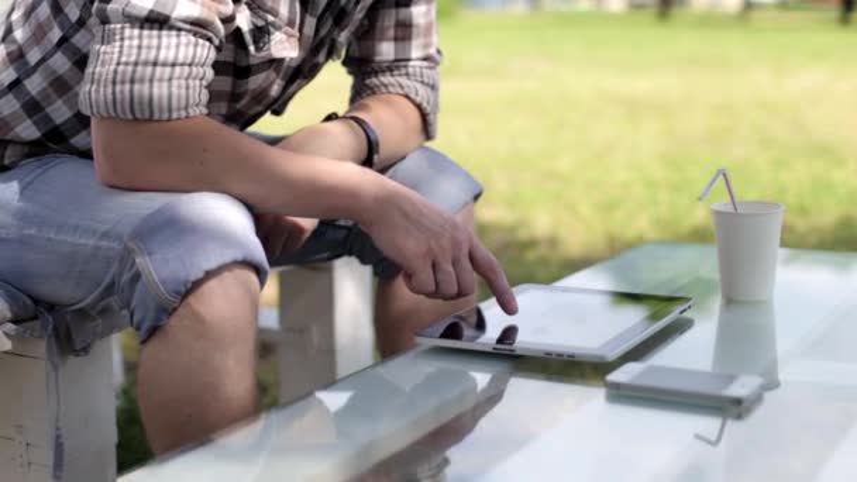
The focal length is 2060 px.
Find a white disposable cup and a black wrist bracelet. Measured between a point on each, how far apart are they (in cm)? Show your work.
White disposable cup: at (747, 248), depth ≈ 199.4 cm
Black wrist bracelet: at (367, 134), depth ≈ 209.4 cm
Gap across the image ≈ 38.8 cm
Depth gap = 209.4 − 199.4 = 10.0 cm
Total distance = √(gap across the image² + depth gap²) = √(38.8² + 10.0²) = 40.1 cm
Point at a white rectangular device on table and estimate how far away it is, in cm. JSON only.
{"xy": [560, 324], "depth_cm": 184.6}
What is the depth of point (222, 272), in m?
1.73
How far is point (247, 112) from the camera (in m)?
2.10
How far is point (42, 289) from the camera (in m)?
1.89
